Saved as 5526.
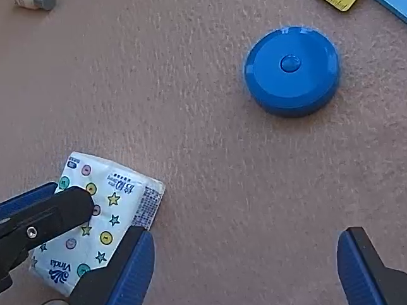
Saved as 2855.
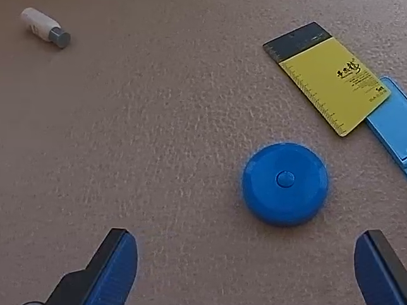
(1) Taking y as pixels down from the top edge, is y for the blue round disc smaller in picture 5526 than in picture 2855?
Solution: Yes
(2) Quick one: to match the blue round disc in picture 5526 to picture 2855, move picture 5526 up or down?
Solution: Down
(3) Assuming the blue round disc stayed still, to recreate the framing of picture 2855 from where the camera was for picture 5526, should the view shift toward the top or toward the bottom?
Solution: Toward the top
